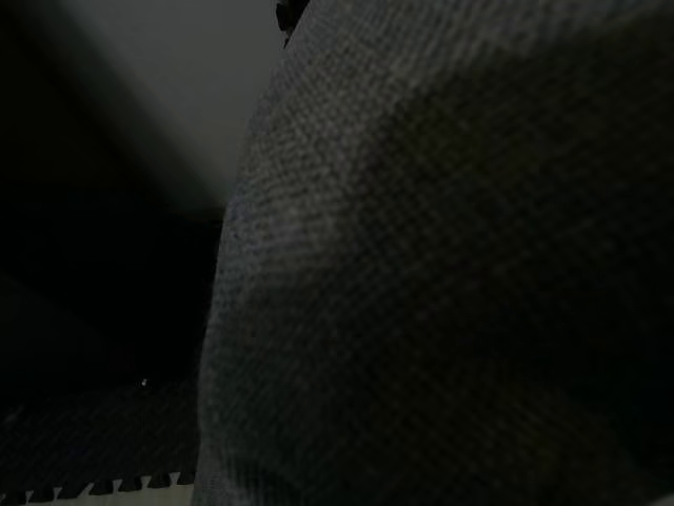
The point at (565, 467) lies at roughly 60 millimetres from the camera.
In this image, the depth of the point at (369, 31) is roughly 65 millimetres.
The distance from the camera to the point at (20, 473) is 837 millimetres.
